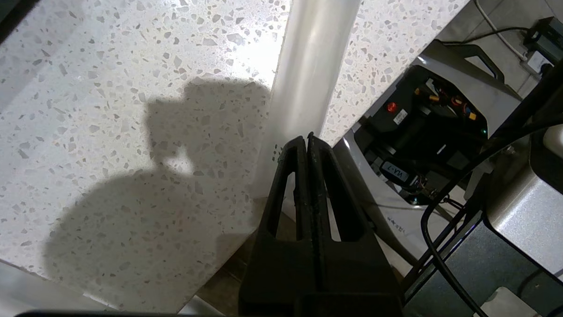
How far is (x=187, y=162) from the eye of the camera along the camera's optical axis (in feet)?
0.573

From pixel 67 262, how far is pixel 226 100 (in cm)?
13.4

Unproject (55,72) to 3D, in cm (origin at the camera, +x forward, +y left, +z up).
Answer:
(15.6, 11.7, 4.4)

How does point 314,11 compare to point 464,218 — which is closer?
point 314,11

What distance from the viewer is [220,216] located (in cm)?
18.4

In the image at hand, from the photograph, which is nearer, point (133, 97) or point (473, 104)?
point (133, 97)

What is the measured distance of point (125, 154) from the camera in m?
0.169

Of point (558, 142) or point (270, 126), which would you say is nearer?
point (270, 126)

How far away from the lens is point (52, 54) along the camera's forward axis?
0.155m

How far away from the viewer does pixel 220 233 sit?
0.187 metres

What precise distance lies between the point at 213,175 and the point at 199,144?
2.0 cm

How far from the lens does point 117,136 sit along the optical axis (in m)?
0.167

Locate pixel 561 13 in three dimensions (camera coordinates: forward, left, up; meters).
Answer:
(0.970, -0.886, 0.458)

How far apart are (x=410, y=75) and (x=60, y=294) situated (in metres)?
0.820

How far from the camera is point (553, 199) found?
0.730 feet

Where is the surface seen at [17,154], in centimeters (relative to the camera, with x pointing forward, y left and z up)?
(16.2, 14.2, 0.2)

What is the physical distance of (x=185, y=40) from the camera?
0.161m

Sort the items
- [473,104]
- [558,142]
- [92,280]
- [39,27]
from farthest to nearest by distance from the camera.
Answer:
[473,104] → [558,142] → [92,280] → [39,27]

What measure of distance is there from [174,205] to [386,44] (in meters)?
0.156

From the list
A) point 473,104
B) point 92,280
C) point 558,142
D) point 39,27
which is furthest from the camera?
point 473,104

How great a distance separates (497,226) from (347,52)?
177mm

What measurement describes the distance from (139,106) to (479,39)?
1134mm

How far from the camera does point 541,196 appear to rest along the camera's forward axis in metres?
0.224
